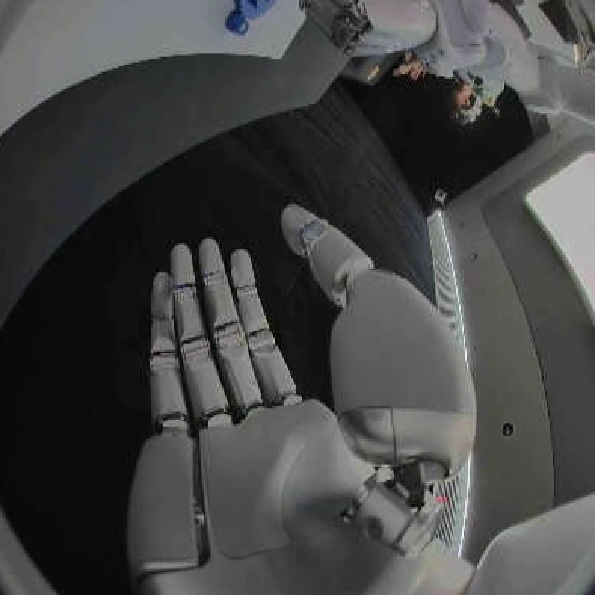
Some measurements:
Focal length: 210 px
how much behind the spot at pixel (x=422, y=265) is the spot at pixel (x=425, y=175)
No need to be exact.
Roughly 0.4 metres.
dist the spot at pixel (x=254, y=67) to the spot at pixel (x=458, y=251)? No need to be exact.
About 2.3 metres apart.
How far back from the lens is the spot at pixel (x=375, y=200)? No need to be exact.
1.4 metres or so.
I want to know how far the spot at pixel (x=480, y=271) is from the camera. No need to be exact.
It's 1.4 metres away.
How far would I have to move to get from the spot at pixel (x=393, y=219) to the spot at pixel (x=425, y=175) in a straight line? No need to be exact.
Roughly 1.2 metres in a straight line.
Distance from camera: which is greater, the spot at pixel (x=254, y=67) or the spot at pixel (x=393, y=219)?
The spot at pixel (x=393, y=219), by depth.
